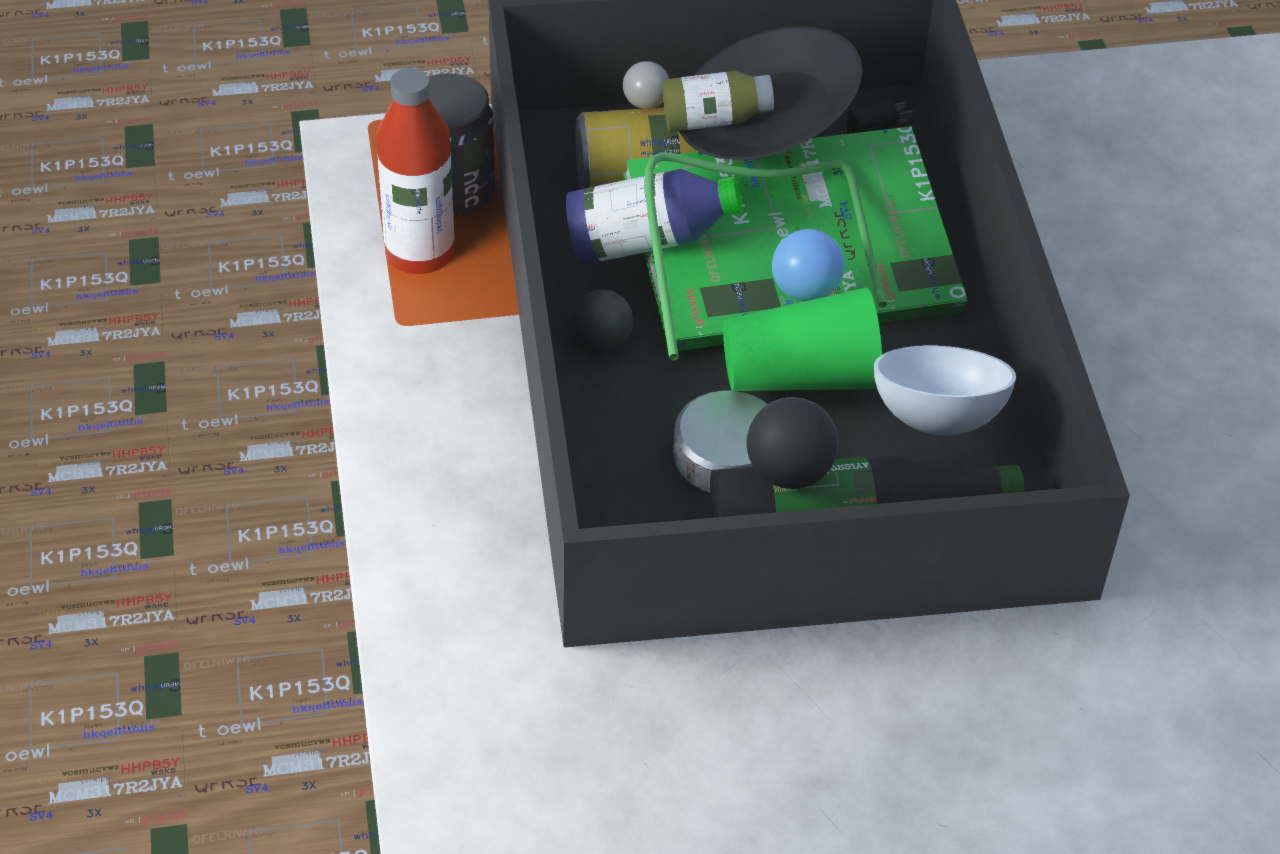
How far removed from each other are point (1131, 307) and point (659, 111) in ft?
1.399

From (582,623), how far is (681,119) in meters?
0.469

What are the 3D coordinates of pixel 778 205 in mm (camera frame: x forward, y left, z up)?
(1925, -114, 182)

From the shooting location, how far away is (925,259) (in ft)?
6.304

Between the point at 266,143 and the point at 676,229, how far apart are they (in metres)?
1.576

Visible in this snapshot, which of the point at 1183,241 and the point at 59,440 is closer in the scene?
the point at 1183,241

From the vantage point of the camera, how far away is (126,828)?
100.64 inches

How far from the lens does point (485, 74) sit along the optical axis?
3421mm

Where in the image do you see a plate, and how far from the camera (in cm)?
(799, 86), 196.2 cm

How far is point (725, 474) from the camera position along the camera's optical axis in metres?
1.726

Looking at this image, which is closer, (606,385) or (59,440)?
(606,385)

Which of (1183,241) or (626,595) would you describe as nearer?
(626,595)

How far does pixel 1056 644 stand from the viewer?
1706 millimetres

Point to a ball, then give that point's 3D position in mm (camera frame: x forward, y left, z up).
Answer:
(792,443), at (1669, -109, -12)

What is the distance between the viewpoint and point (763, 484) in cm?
171.8

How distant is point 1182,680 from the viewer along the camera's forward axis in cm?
168.8

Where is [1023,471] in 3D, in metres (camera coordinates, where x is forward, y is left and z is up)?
(1.813, -0.297, -0.034)

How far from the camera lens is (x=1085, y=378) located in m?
1.720

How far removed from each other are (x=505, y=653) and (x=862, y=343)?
0.362m
